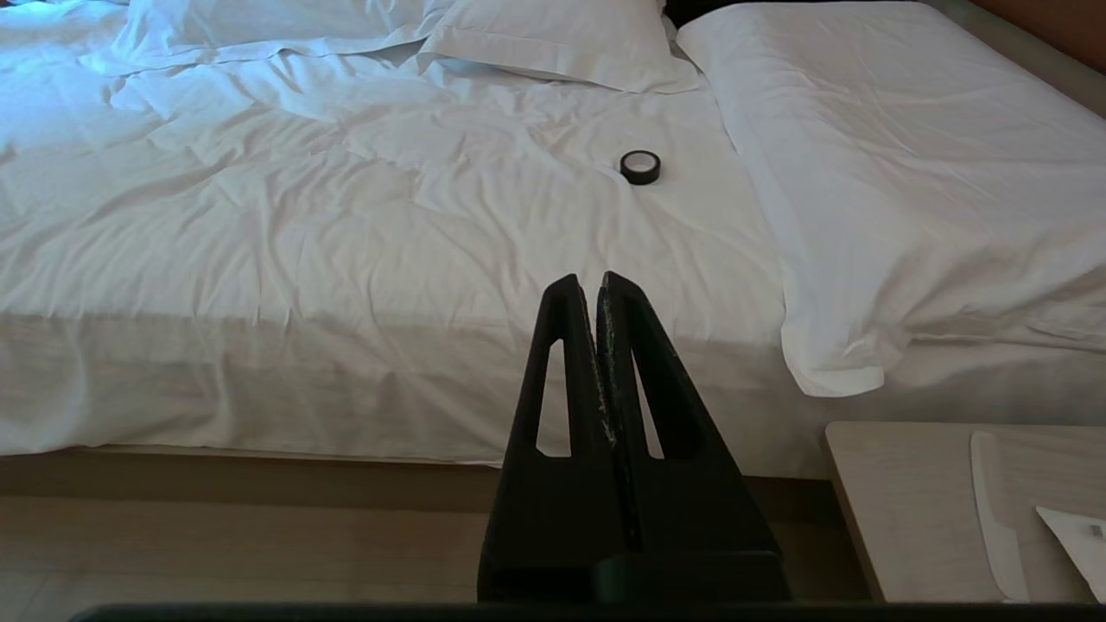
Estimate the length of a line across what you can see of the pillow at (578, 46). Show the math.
Real size ≈ 43.8 cm
Edges: (423, 46), (669, 46)
Size in pixels = 669 - 423 = 246 px
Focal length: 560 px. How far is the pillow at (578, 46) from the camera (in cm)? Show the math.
Distance from the camera = focal length × real size / size in pixels = 560 × 43.8 / 246 = 99.7 cm
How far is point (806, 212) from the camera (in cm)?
62.5
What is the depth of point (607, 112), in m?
0.919
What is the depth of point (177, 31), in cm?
105.1
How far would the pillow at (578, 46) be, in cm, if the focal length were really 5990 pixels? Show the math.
Distance from the camera = focal length × real size / size in pixels = 5990 × 43.8 / 246 = 1066.5 cm
